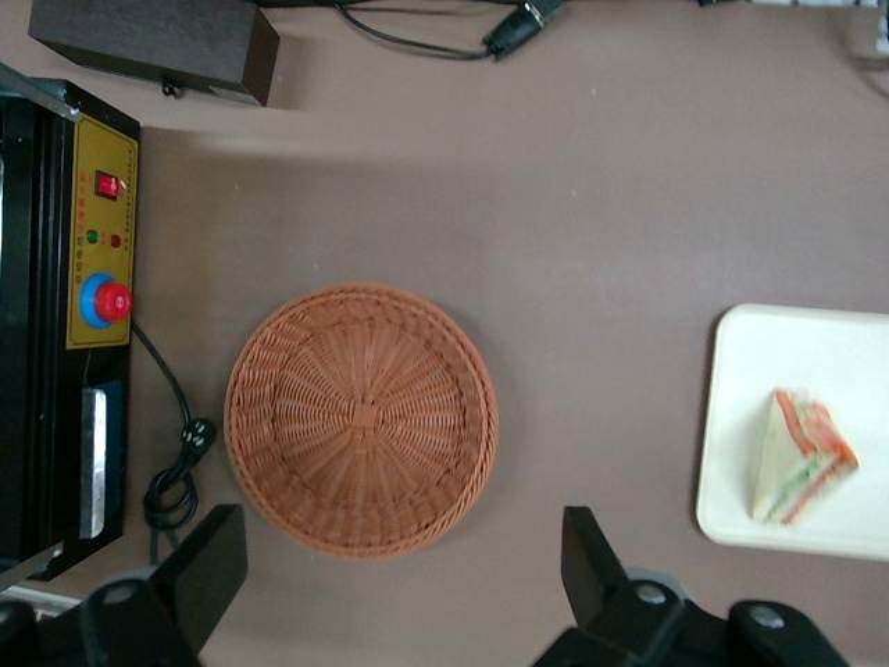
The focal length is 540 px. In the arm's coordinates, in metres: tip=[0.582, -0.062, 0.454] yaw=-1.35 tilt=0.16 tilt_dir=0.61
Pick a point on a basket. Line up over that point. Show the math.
Basket: pixel (363, 402)
Going straight down, the gripper lands at: (459, 382)
Offset right in the picture ≈ -0.108 m
Offset up in the picture ≈ -0.022 m
Picture right, in the arm's axes = (cos(yaw), sin(yaw)) = (cos(-1.35), sin(-1.35)) = (0.219, -0.976)
Picture up, in the arm's axes = (-sin(yaw), cos(yaw)) = (0.976, 0.219)
Move = offset right × picture right + offset up × picture up = -0.108 × (0.219, -0.976) + (-0.022) × (0.976, 0.219) = (-0.045, 0.101) m
Target = tip + move = (0.582, -0.062) + (-0.045, 0.101) = (0.537, 0.039) m
Length of the move = √((-0.045)² + 0.101²) = 0.111 m
Lined up before the move (within 0.02 m)? 0.111 ≥ 0.02, so no
